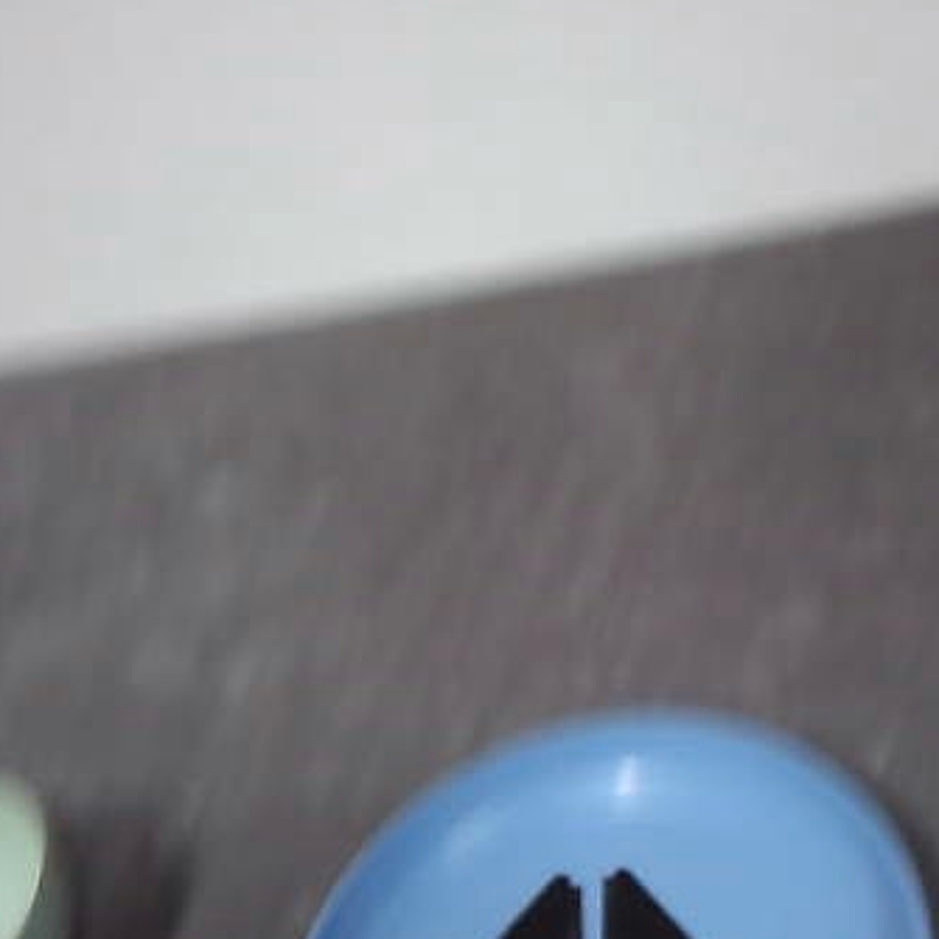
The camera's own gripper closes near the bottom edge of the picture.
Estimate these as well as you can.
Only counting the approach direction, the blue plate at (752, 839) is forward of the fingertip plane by 0.260 m.
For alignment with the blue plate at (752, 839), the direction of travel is right.
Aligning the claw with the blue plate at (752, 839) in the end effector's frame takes 0.055 m to the right and 0.150 m down.
